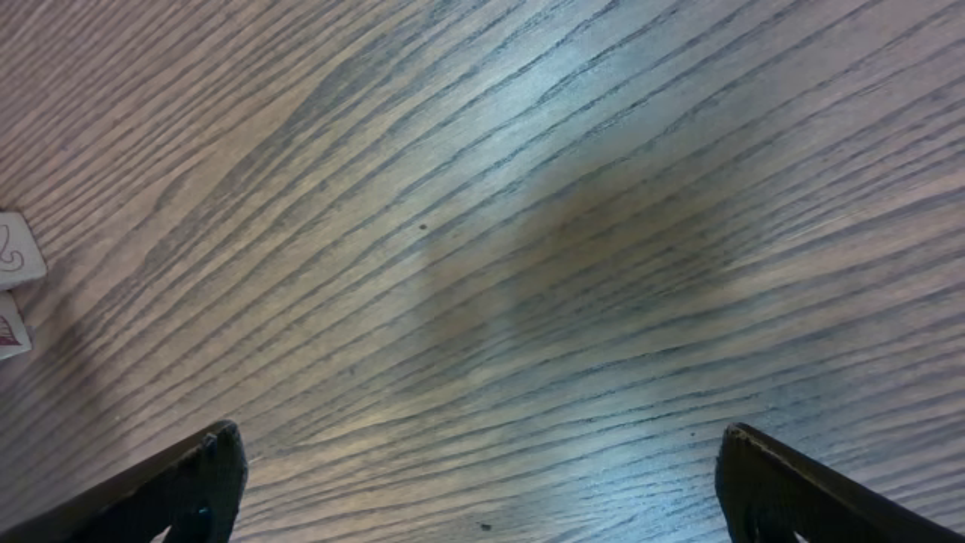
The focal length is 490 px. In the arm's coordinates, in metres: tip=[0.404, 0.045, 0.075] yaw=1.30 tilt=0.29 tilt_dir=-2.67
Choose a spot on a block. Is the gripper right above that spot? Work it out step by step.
Block: at (24, 264)
Going straight down, the gripper lands at: (524, 320)
Gap right in the image ≈ -0.218 m
Gap up in the image ≈ 0.009 m
Image right, in the arm's axes = (cos(yaw), sin(yaw)) = (cos(1.30), sin(1.30)) = (0.267, 0.964)
Image up, in the arm's axes = (-sin(yaw), cos(yaw)) = (-0.964, 0.267)
Move = gap right × image right + gap up × image up = -0.218 × (0.267, 0.964) + 0.009 × (-0.964, 0.267) = (-0.067, -0.208) m
Target = tip + move = (0.404, 0.045) + (-0.067, -0.208) = (0.337, -0.163) m
Length of the move = √((-0.067)² + (-0.208)²) = 0.219 m
Lined up (within 0.02 m)? 0.219 ≥ 0.02, so no
